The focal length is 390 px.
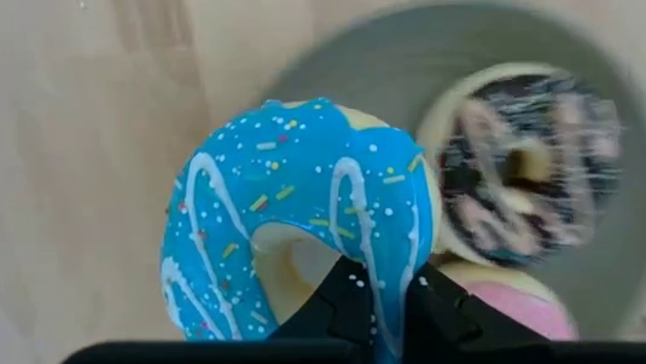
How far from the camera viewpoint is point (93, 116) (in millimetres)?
160

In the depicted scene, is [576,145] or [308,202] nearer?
[308,202]

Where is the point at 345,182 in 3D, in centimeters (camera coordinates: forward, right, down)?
(8.8, 0.5, 0.0)

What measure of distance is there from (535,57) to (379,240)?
5.32 inches

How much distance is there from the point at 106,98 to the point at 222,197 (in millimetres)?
92

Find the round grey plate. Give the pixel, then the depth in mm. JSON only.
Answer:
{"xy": [373, 71], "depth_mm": 162}

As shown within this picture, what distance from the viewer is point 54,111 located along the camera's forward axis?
15.9 centimetres

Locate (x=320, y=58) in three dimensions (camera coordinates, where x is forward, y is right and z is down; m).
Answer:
(0.161, -0.001, -0.050)

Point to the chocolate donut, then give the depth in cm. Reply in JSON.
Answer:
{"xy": [529, 166], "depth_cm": 14.2}

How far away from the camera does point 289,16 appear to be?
157mm

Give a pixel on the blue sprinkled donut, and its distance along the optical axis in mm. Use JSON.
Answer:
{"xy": [296, 220], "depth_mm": 94}

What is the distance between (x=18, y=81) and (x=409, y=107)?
15.5 cm

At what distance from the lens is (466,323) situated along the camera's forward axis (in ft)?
0.203

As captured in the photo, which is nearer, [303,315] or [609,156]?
[303,315]

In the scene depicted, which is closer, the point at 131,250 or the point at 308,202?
the point at 308,202

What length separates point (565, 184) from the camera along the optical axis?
0.482ft

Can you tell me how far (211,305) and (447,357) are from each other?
66 mm

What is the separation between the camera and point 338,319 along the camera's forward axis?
64 millimetres

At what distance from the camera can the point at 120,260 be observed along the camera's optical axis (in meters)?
0.176

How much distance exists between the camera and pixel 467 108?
13.9cm

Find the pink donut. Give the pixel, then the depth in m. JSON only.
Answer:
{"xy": [521, 308], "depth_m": 0.142}
